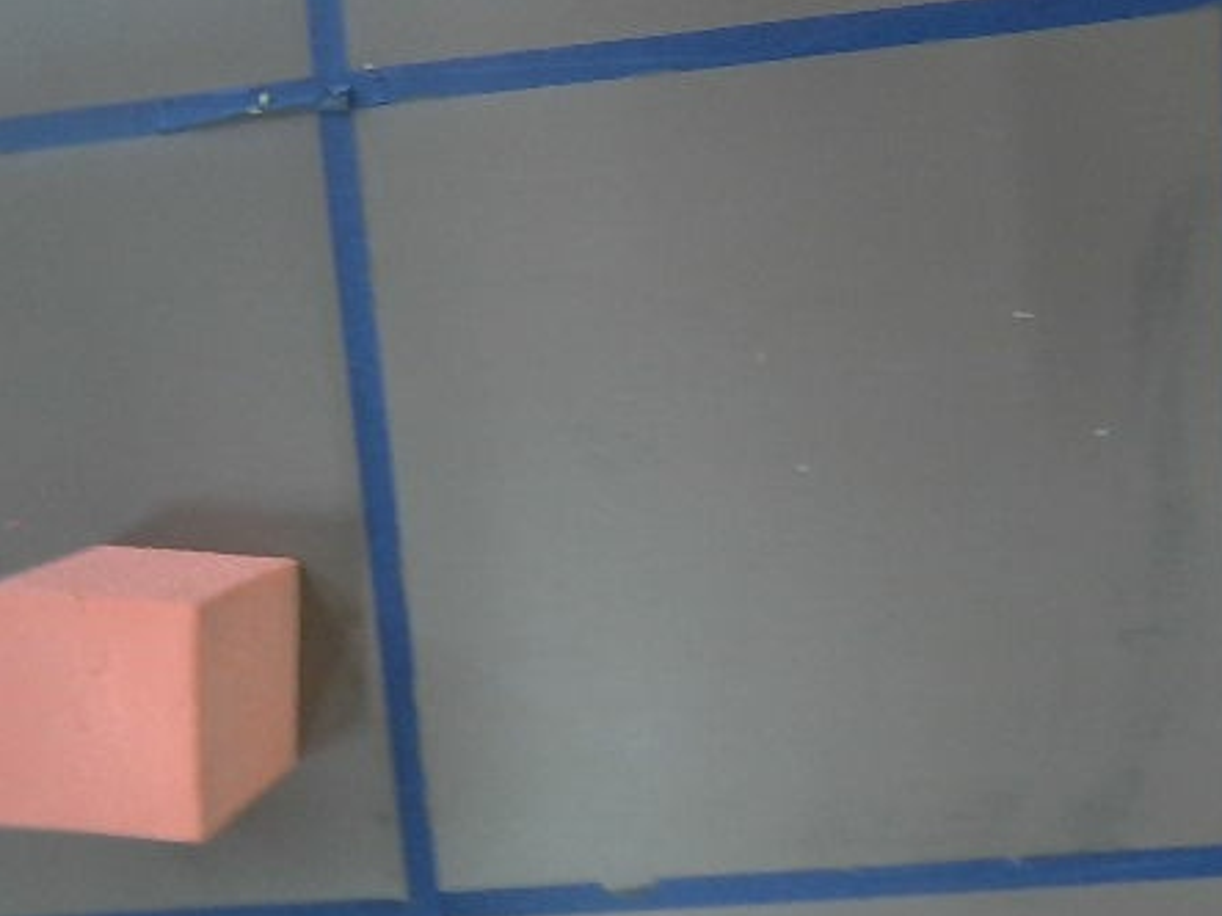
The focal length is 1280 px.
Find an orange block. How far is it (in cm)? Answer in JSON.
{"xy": [136, 666], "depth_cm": 31.0}
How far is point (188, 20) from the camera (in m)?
0.346
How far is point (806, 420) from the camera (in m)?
0.352
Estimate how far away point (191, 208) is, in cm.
35.5
